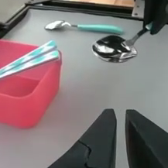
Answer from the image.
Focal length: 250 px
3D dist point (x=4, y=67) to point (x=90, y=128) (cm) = 35.0
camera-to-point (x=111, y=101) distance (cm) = 41.1
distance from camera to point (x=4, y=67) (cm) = 40.8
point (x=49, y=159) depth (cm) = 32.8
